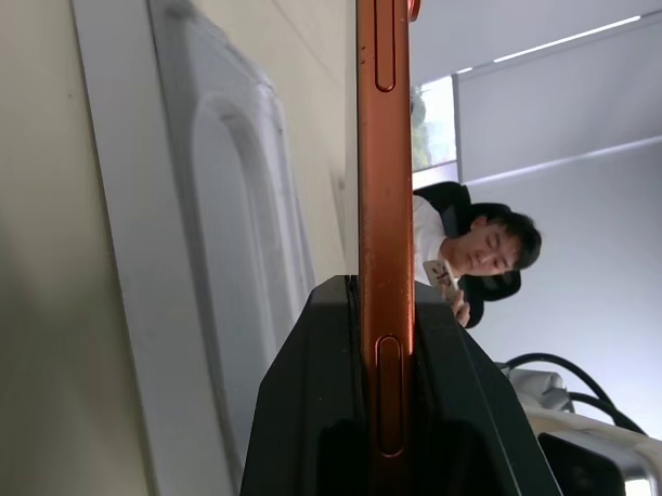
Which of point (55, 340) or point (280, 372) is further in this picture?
point (55, 340)

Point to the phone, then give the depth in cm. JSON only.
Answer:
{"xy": [386, 208], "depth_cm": 6.8}

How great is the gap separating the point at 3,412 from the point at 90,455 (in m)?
0.023

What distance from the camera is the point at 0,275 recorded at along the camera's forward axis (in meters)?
0.083

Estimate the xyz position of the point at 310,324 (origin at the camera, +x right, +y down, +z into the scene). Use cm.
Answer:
(-0.4, 1.3, 7.3)

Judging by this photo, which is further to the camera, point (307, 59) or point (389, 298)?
point (307, 59)

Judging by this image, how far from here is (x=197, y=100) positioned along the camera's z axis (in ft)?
0.552

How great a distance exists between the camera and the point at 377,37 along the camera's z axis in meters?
0.073

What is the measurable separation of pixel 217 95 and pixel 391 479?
17.2 cm

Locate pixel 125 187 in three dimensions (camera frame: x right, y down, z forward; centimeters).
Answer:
(-5.9, -1.7, 12.1)

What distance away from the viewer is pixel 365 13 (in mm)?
73

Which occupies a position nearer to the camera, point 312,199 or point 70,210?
point 70,210

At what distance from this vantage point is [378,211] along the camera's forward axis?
6.8cm

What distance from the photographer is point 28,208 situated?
92 mm

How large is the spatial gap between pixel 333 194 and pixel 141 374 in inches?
10.17

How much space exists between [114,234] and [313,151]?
0.733 ft

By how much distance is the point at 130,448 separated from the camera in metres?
0.103

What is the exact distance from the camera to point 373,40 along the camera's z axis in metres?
0.073
